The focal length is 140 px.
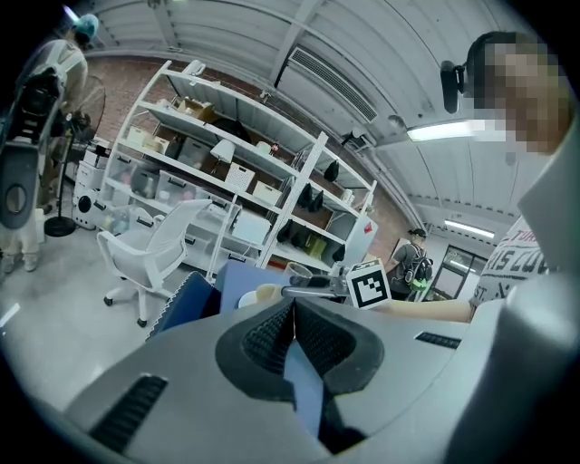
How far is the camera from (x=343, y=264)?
6.306ft

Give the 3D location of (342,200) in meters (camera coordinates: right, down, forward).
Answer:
(0.652, -0.370, 1.645)

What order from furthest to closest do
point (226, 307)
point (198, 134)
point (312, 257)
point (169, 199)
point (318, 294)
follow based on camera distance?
point (312, 257) > point (198, 134) > point (169, 199) > point (226, 307) > point (318, 294)

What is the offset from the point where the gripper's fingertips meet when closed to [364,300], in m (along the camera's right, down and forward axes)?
(0.112, 0.061, 0.082)

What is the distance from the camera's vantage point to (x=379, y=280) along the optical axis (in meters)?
0.191

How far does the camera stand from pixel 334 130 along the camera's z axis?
72.31 inches

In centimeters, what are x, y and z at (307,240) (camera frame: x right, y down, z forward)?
(26.5, 16.2, 207.3)

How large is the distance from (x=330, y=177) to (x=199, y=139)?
166.1 cm

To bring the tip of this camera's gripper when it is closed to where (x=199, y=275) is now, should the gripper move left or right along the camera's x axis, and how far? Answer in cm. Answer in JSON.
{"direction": "left", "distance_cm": 22.0}

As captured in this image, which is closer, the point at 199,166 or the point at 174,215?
the point at 174,215

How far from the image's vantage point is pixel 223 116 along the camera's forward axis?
1.359 metres

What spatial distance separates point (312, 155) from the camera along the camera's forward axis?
4.262 ft

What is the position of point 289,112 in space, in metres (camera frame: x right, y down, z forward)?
(-0.011, -1.740, 1.667)

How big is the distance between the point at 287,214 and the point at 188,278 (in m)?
1.188

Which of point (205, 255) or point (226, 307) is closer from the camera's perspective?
point (226, 307)

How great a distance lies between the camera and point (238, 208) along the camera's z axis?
1.153 metres

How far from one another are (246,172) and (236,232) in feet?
1.921

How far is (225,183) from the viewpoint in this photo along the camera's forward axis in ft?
3.708

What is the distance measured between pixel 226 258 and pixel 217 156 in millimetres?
955

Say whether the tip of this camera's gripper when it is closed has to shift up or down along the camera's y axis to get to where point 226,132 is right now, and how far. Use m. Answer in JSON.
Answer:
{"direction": "up", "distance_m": 0.908}

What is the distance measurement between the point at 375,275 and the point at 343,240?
1652 mm

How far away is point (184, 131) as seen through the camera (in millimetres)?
1217

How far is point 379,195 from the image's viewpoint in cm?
266.8

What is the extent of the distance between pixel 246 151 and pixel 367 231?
6.357 feet

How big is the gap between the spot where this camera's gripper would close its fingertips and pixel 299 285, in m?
0.171

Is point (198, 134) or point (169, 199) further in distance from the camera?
point (198, 134)

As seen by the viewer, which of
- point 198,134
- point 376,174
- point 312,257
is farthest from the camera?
point 376,174
